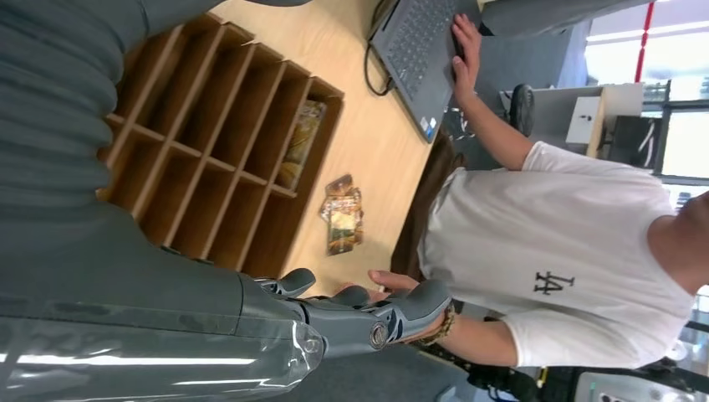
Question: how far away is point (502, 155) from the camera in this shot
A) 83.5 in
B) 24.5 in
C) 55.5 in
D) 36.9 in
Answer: D

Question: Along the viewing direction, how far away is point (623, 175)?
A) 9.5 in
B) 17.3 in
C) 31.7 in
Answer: C

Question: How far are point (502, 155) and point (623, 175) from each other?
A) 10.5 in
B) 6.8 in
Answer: A

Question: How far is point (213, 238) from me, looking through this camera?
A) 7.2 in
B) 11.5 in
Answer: B

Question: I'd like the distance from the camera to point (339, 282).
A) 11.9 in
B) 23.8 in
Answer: B

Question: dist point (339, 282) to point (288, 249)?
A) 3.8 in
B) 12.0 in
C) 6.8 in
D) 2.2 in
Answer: B

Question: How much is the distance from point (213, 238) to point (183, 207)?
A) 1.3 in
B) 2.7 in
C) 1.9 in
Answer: A

